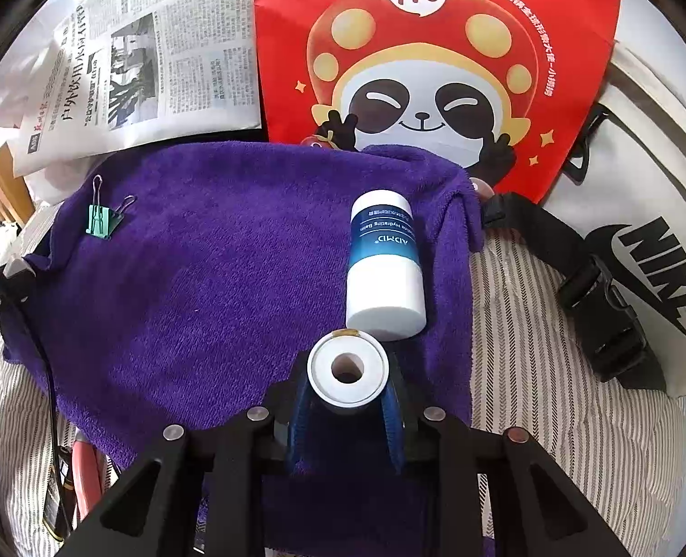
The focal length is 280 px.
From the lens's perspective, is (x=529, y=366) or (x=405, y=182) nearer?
(x=529, y=366)

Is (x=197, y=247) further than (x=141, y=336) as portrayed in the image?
Yes

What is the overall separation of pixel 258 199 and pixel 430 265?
12.8cm

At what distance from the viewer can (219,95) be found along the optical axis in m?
0.165

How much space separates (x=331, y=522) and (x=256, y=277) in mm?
133

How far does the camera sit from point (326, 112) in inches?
6.51

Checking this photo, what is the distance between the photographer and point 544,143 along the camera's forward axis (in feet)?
0.458

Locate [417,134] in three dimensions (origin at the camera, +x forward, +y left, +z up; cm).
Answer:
(16.2, -4.8, 9.5)

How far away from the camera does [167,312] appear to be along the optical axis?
0.141 metres

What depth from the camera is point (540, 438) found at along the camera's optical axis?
0.106 m

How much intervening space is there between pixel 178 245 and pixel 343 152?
12.9cm

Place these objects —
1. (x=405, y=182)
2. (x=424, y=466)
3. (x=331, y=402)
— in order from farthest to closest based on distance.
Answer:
(x=405, y=182), (x=331, y=402), (x=424, y=466)

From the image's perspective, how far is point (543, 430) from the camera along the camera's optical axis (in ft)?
0.356

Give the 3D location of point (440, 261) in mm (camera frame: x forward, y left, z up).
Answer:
(137, -50, 9)

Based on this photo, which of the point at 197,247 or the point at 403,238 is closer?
the point at 403,238

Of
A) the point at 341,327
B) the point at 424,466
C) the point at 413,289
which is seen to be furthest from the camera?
the point at 341,327

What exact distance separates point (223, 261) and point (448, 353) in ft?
0.445

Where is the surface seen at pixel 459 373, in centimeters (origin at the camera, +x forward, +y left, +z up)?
(9.6, -4.5, -3.6)

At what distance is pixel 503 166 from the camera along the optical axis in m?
0.165

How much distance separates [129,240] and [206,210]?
0.071 meters

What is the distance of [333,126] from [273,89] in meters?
0.052

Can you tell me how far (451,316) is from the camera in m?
0.113

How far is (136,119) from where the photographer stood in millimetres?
163
